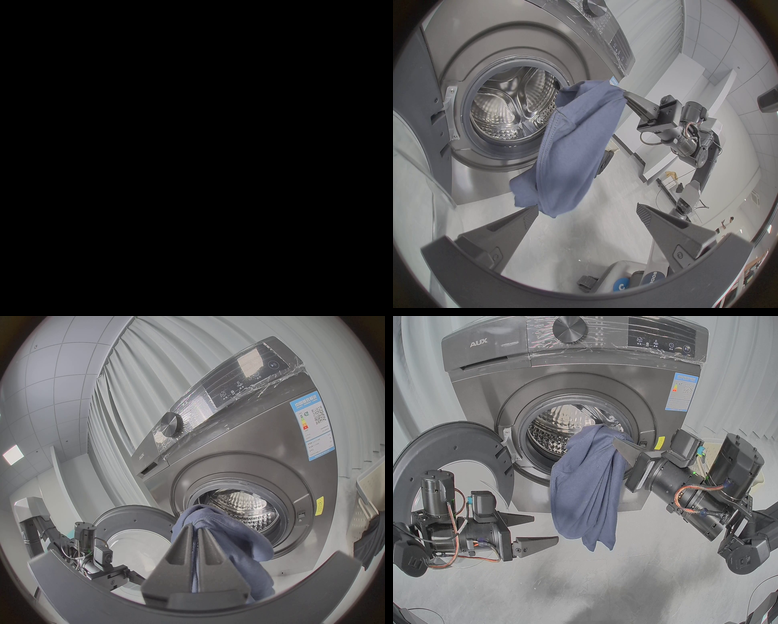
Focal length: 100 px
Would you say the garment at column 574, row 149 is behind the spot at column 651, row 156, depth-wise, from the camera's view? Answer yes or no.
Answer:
No
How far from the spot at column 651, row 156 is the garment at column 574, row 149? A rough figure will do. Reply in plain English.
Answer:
The segment joining the garment at column 574, row 149 and the spot at column 651, row 156 has a length of 2592 mm.
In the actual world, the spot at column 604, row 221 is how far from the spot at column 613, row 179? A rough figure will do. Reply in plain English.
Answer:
The Euclidean distance from the spot at column 604, row 221 to the spot at column 613, row 179 measures 582 mm.
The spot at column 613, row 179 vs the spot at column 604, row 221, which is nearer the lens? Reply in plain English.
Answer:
Depth-wise, of the spot at column 613, row 179 and the spot at column 604, row 221, the nearer is the spot at column 604, row 221.
